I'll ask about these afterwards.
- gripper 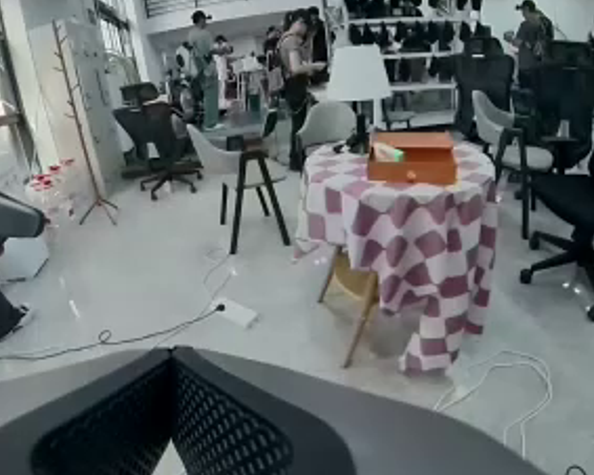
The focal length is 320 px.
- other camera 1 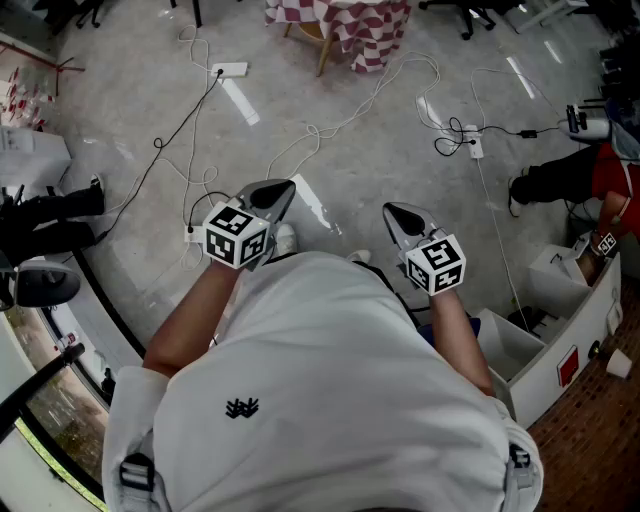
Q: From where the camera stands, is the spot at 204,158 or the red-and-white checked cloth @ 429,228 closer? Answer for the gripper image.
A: red-and-white checked cloth @ 429,228
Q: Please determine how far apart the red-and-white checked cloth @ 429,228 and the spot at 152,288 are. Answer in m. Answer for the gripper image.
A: 1.39
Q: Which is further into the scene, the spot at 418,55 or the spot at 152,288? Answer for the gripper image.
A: spot at 418,55
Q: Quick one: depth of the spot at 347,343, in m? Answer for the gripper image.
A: 1.34
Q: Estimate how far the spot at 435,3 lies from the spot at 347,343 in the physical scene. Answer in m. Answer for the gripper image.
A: 3.93
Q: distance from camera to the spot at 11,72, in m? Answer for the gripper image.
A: 2.00
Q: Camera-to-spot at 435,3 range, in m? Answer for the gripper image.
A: 3.27
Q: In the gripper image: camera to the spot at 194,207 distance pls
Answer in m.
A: 2.53
